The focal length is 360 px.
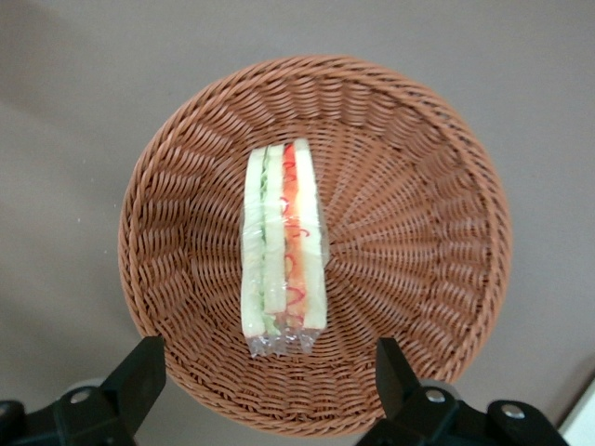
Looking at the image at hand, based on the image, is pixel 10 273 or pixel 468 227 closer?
pixel 468 227

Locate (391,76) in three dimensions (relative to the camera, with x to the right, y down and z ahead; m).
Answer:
(0.063, -0.104, 0.246)

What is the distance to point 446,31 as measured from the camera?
29.5cm

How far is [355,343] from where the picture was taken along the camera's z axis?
0.320m

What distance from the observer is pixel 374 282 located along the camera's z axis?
1.013 ft

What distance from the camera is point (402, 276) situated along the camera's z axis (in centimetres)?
30.8

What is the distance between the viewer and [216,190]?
30.4 centimetres

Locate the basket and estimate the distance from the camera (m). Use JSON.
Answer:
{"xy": [418, 233], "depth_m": 0.304}

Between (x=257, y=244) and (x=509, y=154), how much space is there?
23.6 centimetres

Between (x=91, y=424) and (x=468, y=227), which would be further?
(x=468, y=227)

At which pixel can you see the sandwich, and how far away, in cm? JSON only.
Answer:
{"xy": [284, 245], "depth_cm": 22.3}

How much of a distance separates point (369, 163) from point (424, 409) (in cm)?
22.4

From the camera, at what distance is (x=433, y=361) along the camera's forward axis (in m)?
0.285

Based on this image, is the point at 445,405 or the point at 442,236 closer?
the point at 445,405

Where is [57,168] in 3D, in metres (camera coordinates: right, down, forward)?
(-0.214, -0.052, 0.316)

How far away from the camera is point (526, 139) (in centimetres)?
30.7

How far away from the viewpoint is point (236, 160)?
303mm

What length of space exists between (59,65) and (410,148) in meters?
0.301

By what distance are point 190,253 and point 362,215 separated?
0.496ft
